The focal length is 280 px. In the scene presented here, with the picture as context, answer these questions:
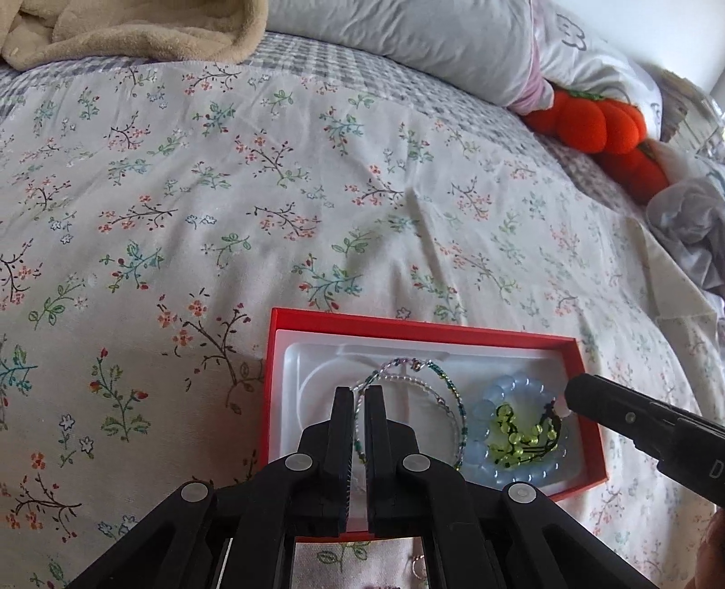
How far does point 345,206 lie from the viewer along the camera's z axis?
28.5 cm

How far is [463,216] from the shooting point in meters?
0.331

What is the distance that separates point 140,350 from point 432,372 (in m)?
0.156

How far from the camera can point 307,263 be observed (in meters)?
0.216

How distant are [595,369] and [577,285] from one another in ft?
0.401

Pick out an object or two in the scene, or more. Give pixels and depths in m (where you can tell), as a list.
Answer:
- pale blue bead bracelet [487, 407]
- teal seed-bead bracelet [447, 385]
- green bead bracelet [520, 435]
- red box [573, 355]: 0.173 m

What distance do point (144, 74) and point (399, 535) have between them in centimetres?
43.5

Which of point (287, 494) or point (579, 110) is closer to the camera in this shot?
point (287, 494)

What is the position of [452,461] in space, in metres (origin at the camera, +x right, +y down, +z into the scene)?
(0.041, 0.072, 0.137)

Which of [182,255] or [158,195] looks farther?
[158,195]

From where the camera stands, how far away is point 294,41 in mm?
431

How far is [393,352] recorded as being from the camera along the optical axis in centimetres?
15.7

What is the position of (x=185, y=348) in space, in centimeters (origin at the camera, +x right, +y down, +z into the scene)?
(-9.6, 2.4, 16.0)

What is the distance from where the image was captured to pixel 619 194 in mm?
520

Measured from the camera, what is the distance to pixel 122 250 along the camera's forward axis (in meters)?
0.172

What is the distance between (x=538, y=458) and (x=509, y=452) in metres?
0.021

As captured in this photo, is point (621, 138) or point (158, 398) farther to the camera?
point (621, 138)

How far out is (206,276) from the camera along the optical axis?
0.187 m
